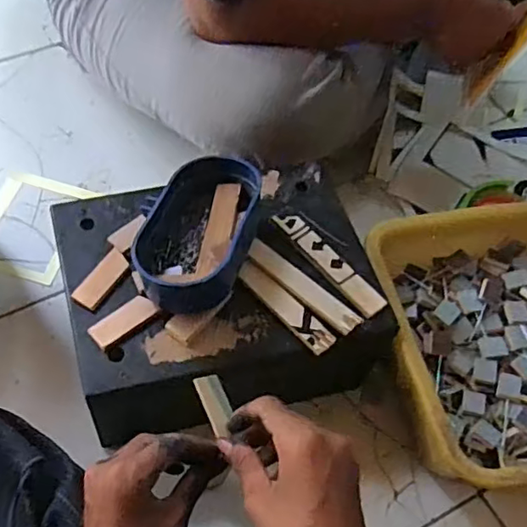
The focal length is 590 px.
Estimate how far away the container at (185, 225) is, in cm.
51.1
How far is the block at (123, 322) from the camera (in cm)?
49.7
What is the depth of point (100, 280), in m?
0.509
